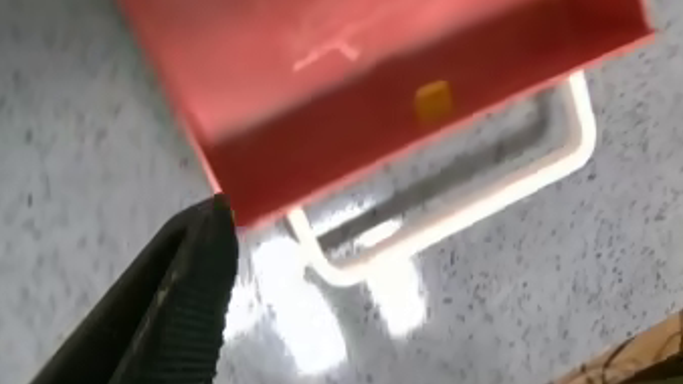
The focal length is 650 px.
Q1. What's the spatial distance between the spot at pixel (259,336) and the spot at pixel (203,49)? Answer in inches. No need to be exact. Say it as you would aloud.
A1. Five inches.

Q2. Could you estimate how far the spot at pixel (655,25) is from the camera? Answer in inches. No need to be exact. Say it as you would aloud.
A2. Thirteen inches.

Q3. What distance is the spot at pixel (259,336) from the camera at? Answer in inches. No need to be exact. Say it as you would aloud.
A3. Twelve inches.

